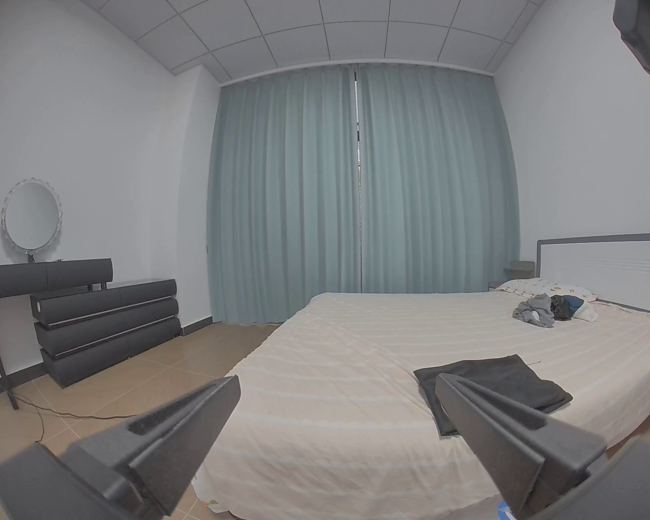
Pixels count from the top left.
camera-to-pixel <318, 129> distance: 2.0 m
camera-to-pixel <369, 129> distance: 1.9 m
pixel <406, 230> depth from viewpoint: 1.9 m
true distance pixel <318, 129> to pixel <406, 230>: 1.3 m
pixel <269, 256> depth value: 2.1 m
